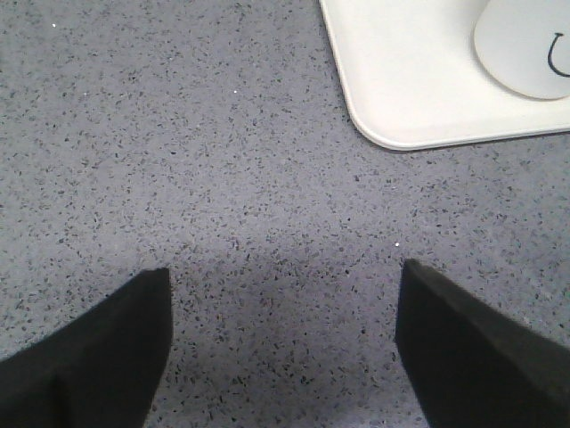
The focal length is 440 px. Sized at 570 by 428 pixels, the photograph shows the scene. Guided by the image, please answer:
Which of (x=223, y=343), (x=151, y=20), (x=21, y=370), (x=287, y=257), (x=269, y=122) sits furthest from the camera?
(x=151, y=20)

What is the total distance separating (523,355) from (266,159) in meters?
0.213

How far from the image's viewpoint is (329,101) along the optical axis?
0.964 ft

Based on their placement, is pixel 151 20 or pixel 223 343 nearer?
pixel 223 343

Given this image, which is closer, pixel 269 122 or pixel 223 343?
pixel 223 343

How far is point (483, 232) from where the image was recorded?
264 mm

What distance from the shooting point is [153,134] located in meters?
0.274

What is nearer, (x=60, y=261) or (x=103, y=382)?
(x=103, y=382)

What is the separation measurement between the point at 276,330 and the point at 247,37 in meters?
0.200

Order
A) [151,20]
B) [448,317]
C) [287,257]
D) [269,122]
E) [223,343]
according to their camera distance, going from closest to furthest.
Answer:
[448,317], [223,343], [287,257], [269,122], [151,20]

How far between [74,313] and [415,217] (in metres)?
0.197

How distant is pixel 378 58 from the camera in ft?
1.019

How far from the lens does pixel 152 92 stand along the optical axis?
286 mm

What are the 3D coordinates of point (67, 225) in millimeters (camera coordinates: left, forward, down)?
(122, 246, 17)

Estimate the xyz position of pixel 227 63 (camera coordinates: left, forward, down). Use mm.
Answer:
(40, 300, -89)

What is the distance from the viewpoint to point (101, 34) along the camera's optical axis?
11.85 inches

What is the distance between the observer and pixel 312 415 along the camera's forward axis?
0.712 ft

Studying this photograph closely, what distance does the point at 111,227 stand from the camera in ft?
0.811

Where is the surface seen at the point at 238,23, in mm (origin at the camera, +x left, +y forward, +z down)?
(34, 315, -122)

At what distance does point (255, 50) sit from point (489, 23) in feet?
0.529

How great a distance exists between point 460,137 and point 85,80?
0.244m

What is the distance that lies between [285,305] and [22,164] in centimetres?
17.4

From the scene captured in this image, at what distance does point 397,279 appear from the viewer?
0.815 ft
